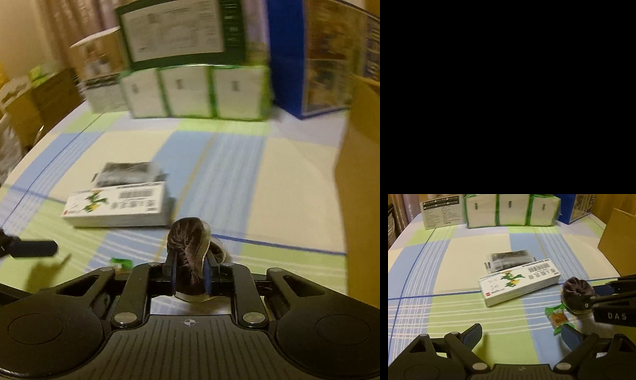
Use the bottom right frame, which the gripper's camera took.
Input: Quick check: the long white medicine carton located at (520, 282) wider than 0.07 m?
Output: No
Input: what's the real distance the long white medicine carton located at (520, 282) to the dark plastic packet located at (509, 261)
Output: They're about 0.050 m apart.
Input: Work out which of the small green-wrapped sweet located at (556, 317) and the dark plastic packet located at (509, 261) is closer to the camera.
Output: I'd say the small green-wrapped sweet.
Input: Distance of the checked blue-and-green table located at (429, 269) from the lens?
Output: Estimated at 0.240 m.
